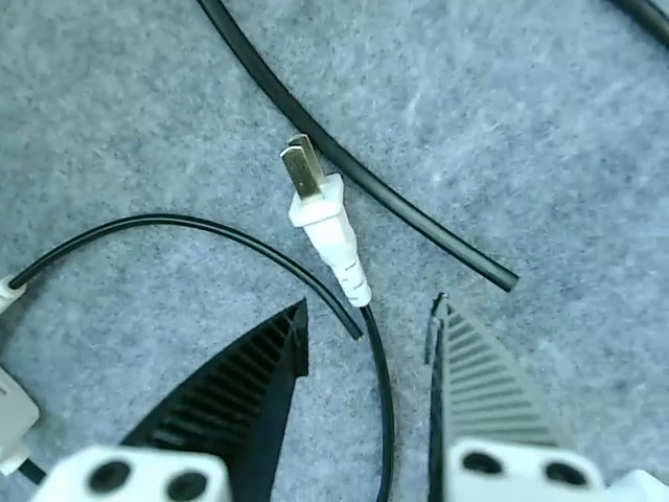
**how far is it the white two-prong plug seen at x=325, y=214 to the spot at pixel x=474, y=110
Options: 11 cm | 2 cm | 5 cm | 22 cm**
5 cm

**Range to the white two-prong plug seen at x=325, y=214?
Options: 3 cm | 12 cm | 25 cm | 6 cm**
12 cm

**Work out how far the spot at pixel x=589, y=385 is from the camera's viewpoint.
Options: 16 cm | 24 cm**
16 cm

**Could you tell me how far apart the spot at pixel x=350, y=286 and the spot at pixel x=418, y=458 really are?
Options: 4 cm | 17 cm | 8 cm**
8 cm

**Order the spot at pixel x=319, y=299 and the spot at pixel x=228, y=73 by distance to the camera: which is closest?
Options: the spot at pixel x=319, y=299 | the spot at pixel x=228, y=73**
the spot at pixel x=228, y=73

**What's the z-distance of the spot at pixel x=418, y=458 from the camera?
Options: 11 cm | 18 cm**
18 cm

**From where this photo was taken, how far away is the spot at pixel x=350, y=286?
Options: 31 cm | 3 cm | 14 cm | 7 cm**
14 cm

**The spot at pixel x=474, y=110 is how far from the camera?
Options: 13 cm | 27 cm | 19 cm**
13 cm

